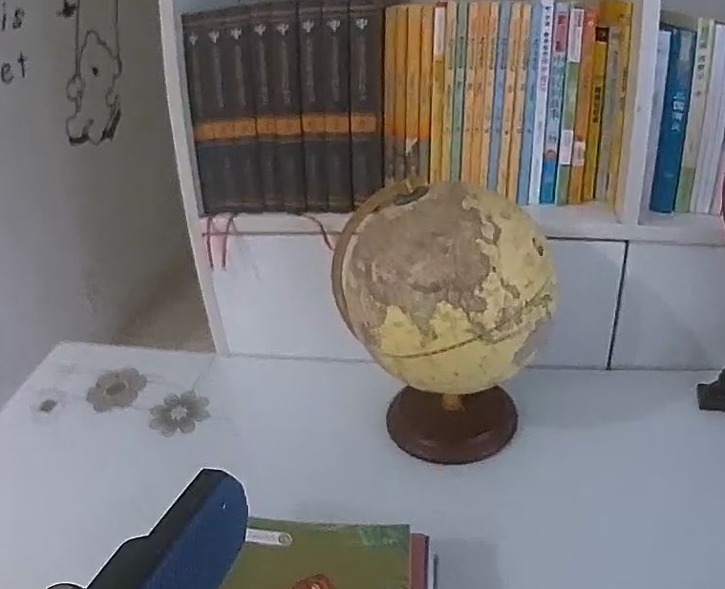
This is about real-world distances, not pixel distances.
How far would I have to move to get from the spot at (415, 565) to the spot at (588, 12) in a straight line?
0.544 m

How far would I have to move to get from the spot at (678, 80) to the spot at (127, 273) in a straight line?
2.267 m

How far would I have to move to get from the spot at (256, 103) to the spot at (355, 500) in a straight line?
0.420 m

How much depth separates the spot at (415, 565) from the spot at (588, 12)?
0.098 m

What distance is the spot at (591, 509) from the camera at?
0.487 m

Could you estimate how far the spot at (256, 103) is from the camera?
0.608 m

